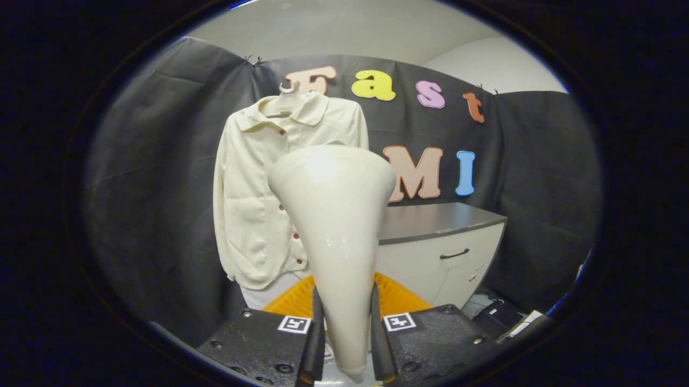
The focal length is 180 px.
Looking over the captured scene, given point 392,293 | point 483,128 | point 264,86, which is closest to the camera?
point 392,293

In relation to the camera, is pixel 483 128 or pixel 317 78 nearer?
pixel 317 78

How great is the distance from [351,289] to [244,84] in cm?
108.4

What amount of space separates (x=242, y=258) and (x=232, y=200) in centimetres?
17.9

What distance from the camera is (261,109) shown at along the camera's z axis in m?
0.376

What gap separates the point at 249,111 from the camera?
0.369 metres

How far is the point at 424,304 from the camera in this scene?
0.080 meters

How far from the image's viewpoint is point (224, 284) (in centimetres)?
49.4

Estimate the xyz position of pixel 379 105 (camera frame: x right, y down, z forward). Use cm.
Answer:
(15.3, -55.0, 76.0)

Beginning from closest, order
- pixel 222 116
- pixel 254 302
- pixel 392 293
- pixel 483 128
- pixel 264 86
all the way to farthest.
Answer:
pixel 392 293, pixel 254 302, pixel 222 116, pixel 264 86, pixel 483 128

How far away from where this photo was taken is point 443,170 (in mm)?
862

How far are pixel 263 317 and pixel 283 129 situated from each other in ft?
1.391

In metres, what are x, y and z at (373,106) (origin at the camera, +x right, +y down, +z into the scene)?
(0.120, -0.539, 0.759)

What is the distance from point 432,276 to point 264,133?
25.50 inches

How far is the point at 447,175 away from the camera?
87.0cm

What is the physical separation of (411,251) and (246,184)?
0.457m

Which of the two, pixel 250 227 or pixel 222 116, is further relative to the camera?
pixel 222 116

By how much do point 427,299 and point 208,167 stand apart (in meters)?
0.965

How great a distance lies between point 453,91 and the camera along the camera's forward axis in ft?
2.496

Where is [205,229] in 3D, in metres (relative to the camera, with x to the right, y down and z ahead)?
(-0.536, 0.125, 0.488)

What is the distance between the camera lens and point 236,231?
1.270 ft

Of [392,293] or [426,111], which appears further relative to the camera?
[426,111]

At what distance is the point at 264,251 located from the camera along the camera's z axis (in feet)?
1.285
